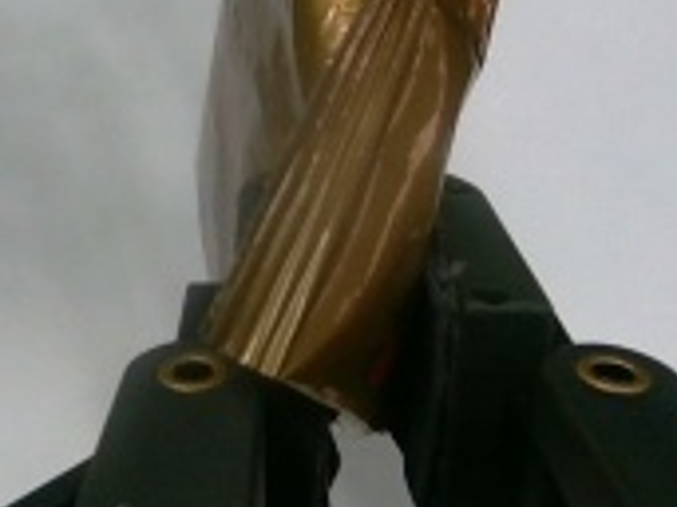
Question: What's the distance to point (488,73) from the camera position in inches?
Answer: The camera depth at point (488,73) is 15.6 in.

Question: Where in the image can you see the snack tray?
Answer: I can't see the snack tray here.

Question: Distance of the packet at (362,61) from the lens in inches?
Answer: The packet at (362,61) sits 3.0 in from the camera.

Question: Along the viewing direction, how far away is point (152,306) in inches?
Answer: Point (152,306) has a depth from the camera of 12.1 in.

